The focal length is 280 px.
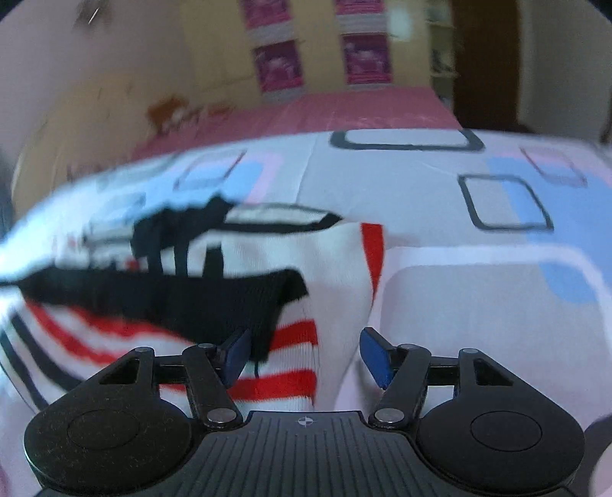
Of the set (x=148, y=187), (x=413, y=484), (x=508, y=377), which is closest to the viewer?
(x=413, y=484)

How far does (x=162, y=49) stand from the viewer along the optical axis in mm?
1531

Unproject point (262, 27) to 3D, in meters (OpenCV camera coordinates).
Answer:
(-0.357, -1.953, 1.715)

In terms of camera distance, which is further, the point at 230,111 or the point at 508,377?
the point at 230,111

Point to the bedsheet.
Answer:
(478, 306)

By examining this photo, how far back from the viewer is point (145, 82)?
1.448 metres

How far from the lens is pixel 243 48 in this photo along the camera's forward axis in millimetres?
1863

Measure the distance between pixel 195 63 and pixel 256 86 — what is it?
63.8 cm

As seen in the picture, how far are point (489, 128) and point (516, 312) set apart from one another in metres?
3.137

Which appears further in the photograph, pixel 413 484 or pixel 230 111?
pixel 230 111

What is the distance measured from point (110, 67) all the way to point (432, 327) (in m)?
2.051

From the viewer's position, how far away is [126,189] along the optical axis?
0.504 metres

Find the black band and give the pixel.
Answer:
[191, 302]

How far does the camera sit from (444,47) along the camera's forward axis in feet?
6.040

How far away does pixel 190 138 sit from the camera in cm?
154.9

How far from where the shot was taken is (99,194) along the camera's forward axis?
0.534m

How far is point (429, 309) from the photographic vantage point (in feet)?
0.694

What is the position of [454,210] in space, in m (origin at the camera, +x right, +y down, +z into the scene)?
(0.172, -0.063, 0.294)

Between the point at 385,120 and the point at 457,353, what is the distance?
4.227 ft

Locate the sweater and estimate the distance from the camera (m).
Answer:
(275,260), 0.255 m
